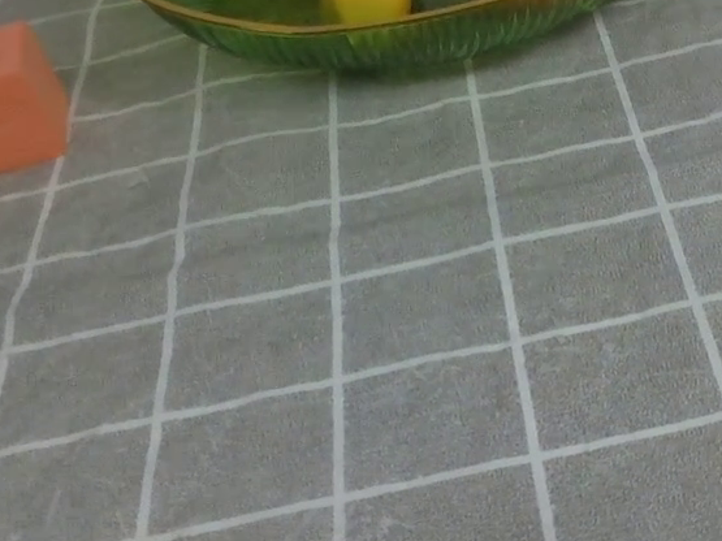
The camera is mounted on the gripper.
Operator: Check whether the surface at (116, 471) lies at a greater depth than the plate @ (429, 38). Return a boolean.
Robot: false
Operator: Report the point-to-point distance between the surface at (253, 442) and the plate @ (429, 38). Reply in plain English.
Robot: The distance is about 5.7 in.
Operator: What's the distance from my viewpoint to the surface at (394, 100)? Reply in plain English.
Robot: Estimated at 16.1 in.
